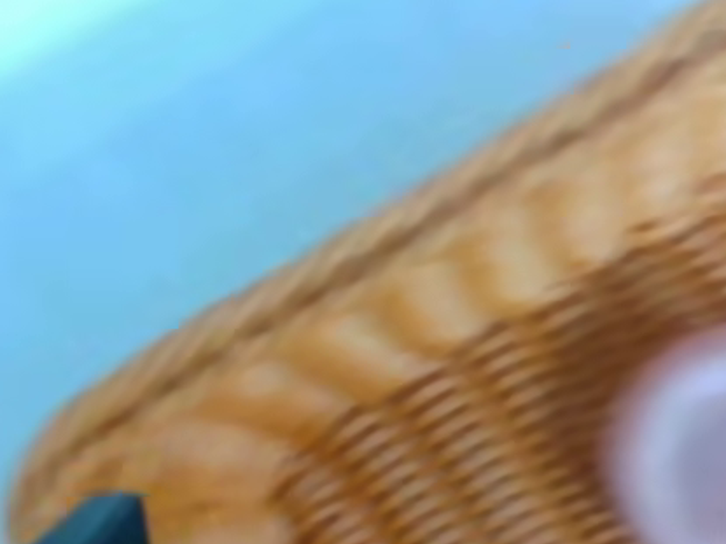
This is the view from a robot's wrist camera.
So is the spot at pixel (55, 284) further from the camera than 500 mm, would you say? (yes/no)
No.
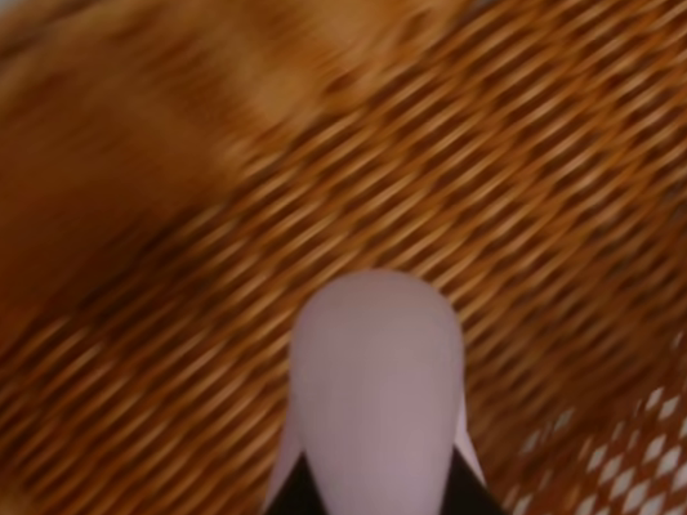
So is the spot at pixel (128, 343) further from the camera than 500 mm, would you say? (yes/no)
No.
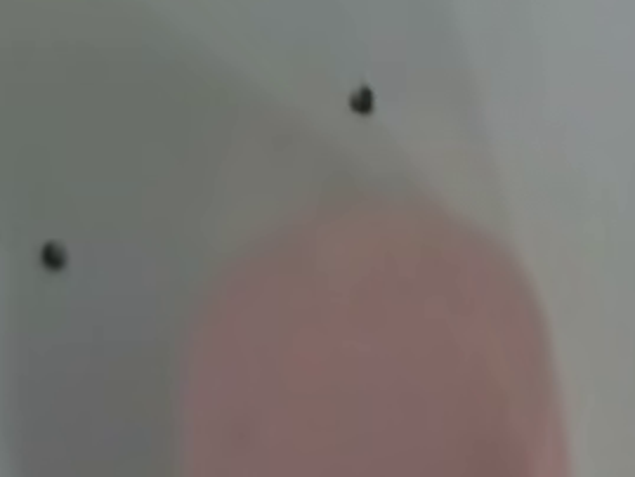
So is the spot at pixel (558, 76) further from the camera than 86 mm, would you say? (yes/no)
Yes.
